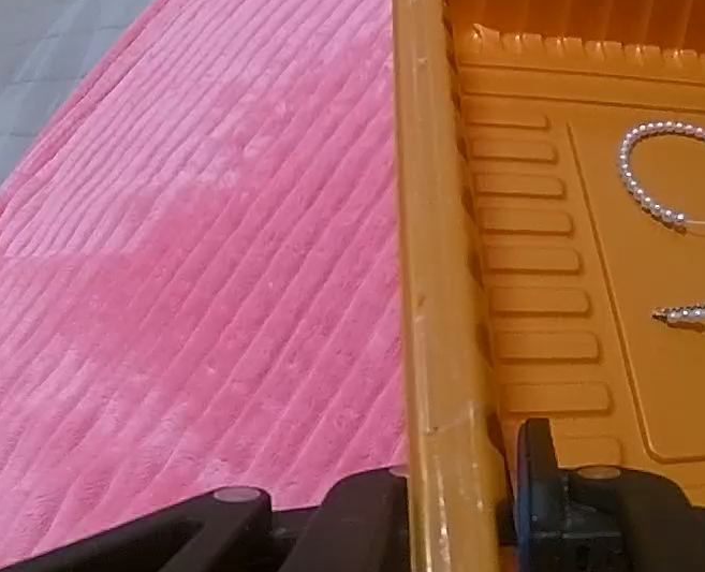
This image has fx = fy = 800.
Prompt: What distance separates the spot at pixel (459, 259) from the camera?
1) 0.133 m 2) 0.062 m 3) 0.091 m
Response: 1) 0.133 m

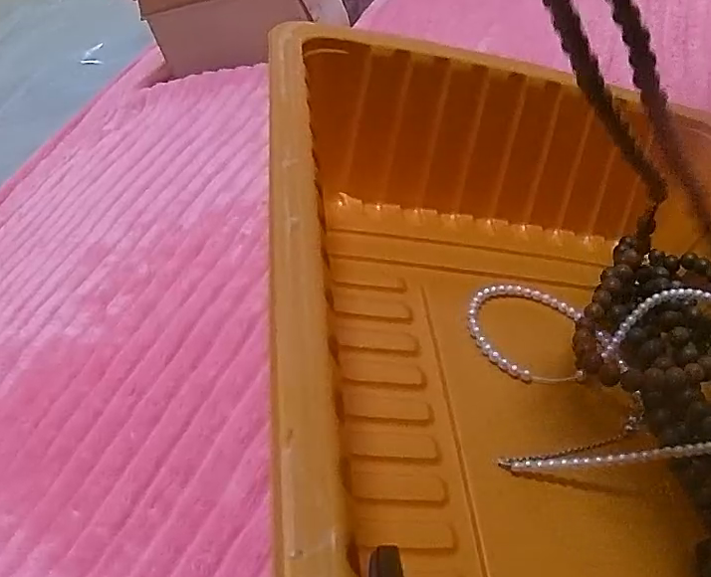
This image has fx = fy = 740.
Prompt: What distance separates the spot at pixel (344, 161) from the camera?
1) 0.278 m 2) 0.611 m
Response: 1) 0.278 m

